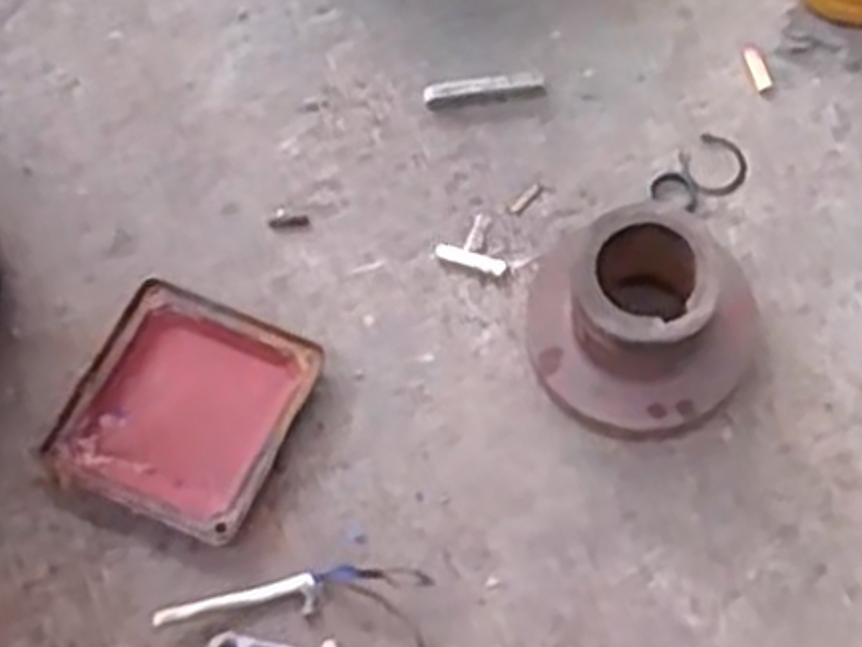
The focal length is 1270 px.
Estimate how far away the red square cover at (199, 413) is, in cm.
65.8
